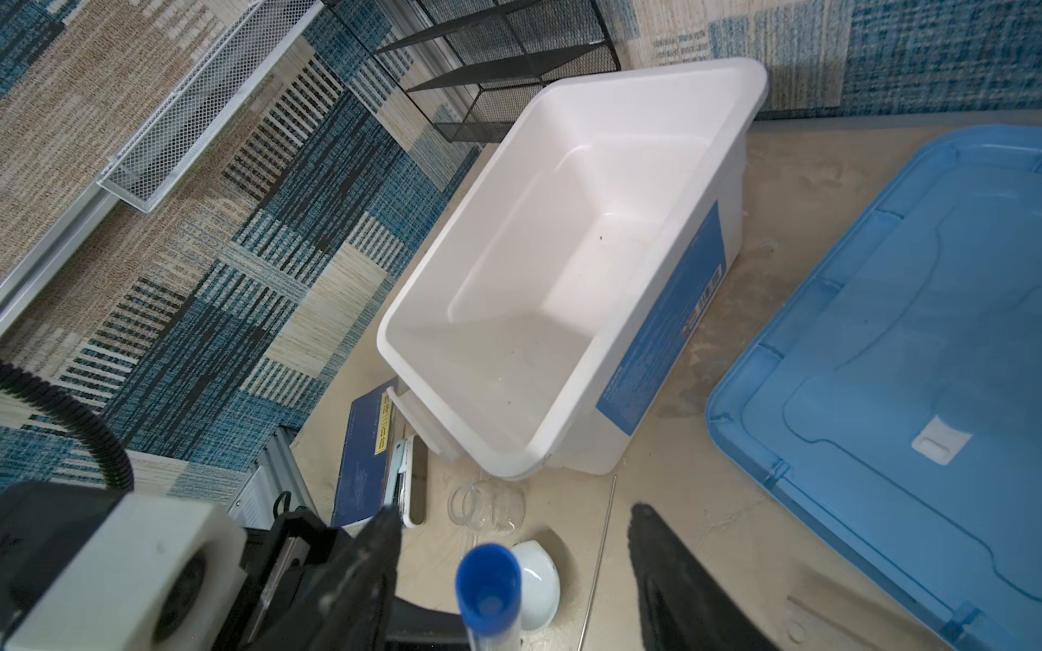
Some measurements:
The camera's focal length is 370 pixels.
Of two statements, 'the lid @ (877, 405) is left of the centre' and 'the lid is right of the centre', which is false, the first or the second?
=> the first
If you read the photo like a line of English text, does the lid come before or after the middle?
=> after
